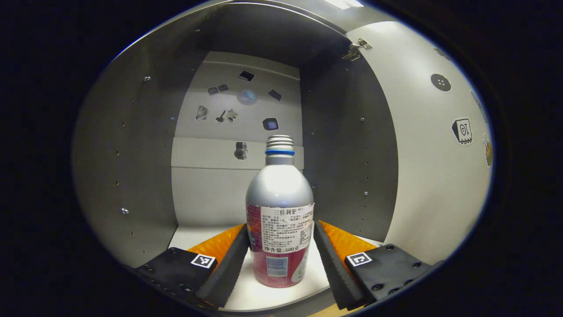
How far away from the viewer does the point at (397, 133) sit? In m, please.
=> 0.164 m
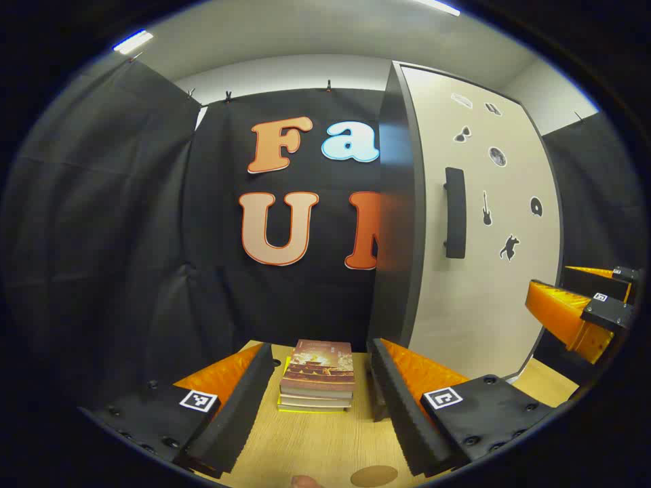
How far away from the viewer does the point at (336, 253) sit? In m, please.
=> 0.754 m
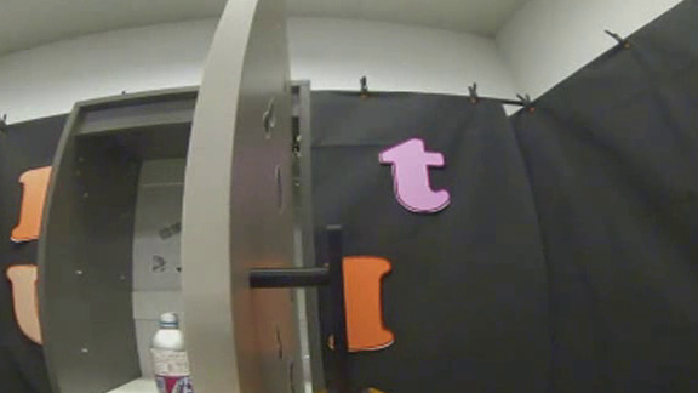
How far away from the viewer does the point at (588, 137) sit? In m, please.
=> 0.874 m
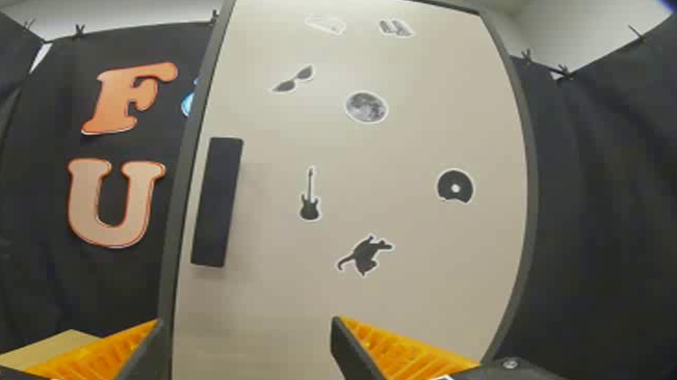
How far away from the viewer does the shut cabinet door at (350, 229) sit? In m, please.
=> 0.282 m
